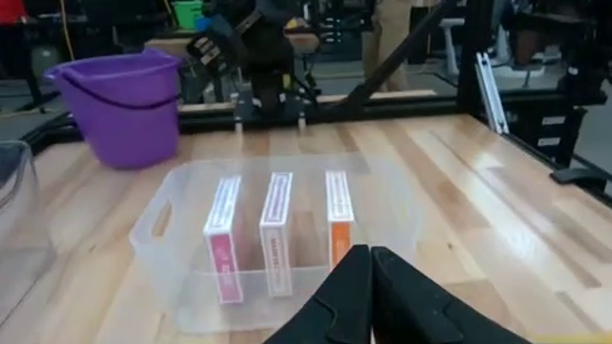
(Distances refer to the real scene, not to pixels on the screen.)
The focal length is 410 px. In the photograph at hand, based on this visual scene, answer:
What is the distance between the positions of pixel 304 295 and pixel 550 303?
20.1 centimetres

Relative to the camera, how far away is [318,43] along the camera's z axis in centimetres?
205.9

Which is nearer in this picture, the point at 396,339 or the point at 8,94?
the point at 396,339

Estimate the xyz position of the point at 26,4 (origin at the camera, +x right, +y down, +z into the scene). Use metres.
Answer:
(-2.871, -1.724, 4.476)

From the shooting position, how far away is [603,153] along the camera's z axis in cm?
286.9

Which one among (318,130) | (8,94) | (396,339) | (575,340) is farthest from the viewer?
(8,94)

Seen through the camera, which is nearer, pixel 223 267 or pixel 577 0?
pixel 223 267

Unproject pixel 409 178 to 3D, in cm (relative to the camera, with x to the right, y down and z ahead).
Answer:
(13.9, 0.9, 53.2)

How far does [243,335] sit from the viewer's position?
30.5cm

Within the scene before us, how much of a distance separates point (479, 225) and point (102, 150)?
0.509 meters

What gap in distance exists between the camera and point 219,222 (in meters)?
0.313

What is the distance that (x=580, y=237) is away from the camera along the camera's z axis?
0.388 meters

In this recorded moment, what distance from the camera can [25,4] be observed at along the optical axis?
4463 mm

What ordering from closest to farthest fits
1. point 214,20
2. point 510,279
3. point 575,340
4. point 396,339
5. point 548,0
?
point 396,339 < point 575,340 < point 510,279 < point 214,20 < point 548,0

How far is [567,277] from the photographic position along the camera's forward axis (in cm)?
33.5

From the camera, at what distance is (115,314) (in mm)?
336

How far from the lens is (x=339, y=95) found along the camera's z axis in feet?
2.827

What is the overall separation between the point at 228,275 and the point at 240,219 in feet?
0.253

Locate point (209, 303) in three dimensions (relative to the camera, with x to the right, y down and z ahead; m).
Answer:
(-0.069, 0.095, 0.293)

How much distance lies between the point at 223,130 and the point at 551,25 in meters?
0.699

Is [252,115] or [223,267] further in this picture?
[252,115]

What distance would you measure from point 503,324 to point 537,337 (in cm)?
2.4

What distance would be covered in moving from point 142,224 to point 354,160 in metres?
0.196
